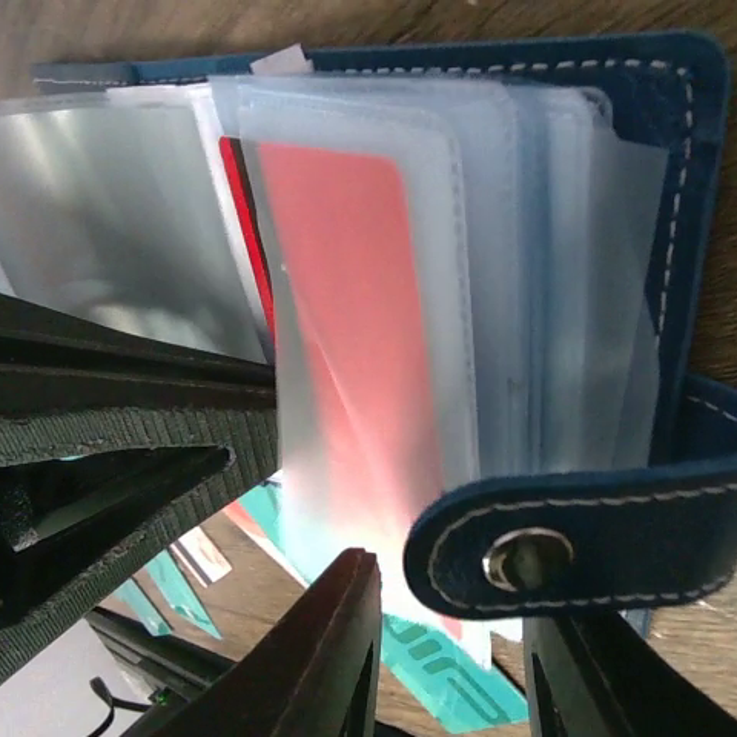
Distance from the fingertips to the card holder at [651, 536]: 1.6 inches.
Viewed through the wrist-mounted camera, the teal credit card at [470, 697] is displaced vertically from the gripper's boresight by 3.3 inches down.
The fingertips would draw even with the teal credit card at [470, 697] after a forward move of 1.6 inches.
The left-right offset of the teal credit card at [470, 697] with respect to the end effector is 0.2 inches right.
